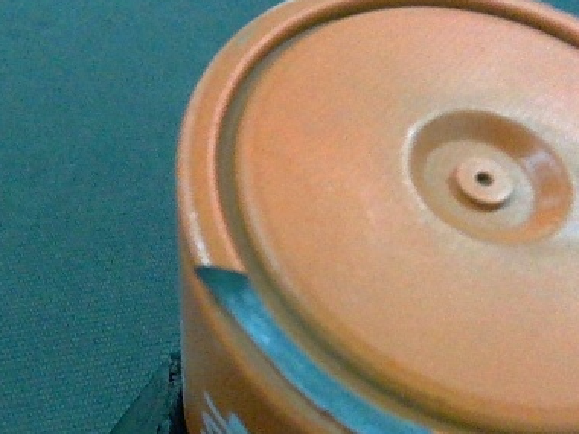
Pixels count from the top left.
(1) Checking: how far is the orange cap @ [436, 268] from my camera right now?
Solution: Around 5.8 cm
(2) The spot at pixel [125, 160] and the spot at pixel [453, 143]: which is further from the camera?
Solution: The spot at pixel [125, 160]
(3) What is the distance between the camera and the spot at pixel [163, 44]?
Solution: Around 35.2 cm
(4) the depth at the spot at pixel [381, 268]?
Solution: Around 5.7 cm
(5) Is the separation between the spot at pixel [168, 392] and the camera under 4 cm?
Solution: No
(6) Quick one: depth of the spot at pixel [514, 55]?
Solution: Around 6.6 cm
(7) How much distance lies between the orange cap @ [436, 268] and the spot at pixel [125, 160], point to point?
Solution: Around 24.8 cm
